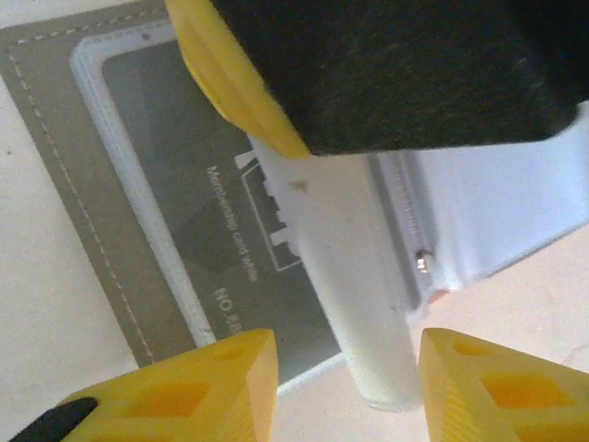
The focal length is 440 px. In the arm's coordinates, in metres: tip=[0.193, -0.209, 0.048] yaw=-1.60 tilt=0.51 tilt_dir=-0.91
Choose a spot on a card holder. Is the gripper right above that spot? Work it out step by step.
Card holder: pixel (53, 144)
Spot straight below the gripper: (302, 296)
Offset right in the picture ≈ -0.056 m
Offset up in the picture ≈ 0.044 m
Picture right, in the arm's axes = (cos(yaw), sin(yaw)) = (cos(-1.60), sin(-1.60)) = (-0.029, -1.000)
Picture up, in the arm's axes = (-sin(yaw), cos(yaw)) = (1.000, -0.029)
Move = offset right × picture right + offset up × picture up = -0.056 × (-0.029, -1.000) + 0.044 × (1.000, -0.029) = (0.046, 0.055) m
Target = tip + move = (0.193, -0.209) + (0.046, 0.055) = (0.239, -0.154) m
Length of the move = √(0.046² + 0.055²) = 0.072 m
Lined up (within 0.02 m)? 0.072 ≥ 0.02, so no
